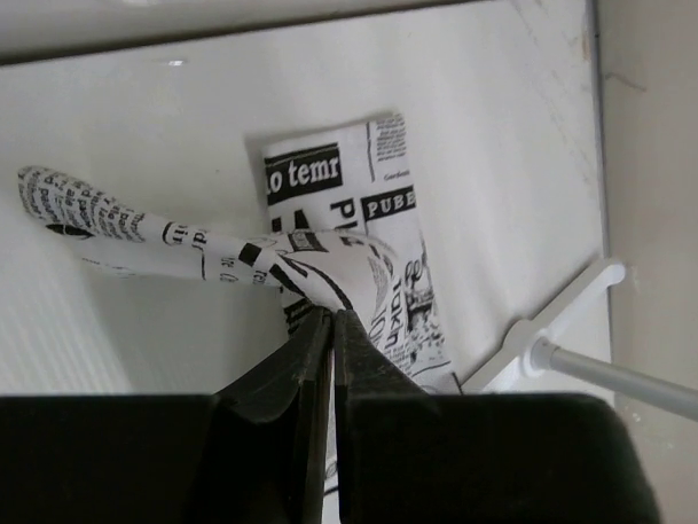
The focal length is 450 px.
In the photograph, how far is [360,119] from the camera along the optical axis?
1.092ft

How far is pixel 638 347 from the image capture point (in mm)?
612

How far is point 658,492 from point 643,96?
0.58 meters

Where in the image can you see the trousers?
[377, 262]

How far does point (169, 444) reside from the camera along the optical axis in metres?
0.03

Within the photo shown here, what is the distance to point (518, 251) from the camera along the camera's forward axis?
0.46m

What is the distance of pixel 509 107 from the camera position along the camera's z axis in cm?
42.6

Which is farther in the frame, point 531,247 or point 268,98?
point 531,247

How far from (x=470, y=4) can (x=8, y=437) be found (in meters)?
0.44

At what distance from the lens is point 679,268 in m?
0.54

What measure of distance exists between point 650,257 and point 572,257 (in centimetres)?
12.3

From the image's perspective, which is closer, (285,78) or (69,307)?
(69,307)

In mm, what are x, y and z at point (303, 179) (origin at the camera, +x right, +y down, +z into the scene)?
(-32, -57, 311)

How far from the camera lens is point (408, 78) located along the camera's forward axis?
354 mm

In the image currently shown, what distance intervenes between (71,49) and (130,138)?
5.0 cm

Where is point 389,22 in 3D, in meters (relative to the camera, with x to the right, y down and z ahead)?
(0.030, -0.180, 0.337)

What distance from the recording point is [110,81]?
0.790ft

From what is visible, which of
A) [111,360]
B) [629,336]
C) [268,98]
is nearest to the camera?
[111,360]
